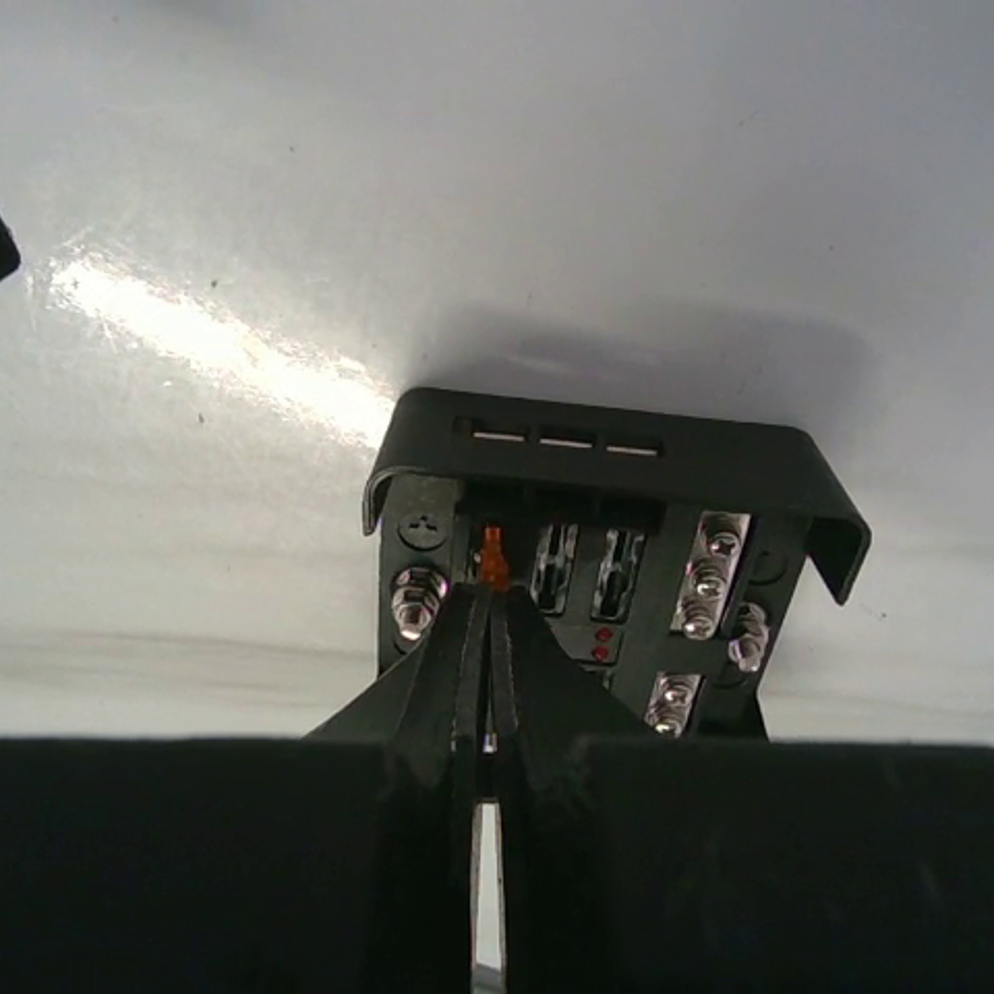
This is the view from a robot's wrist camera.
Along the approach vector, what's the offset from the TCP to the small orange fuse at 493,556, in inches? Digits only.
0.3
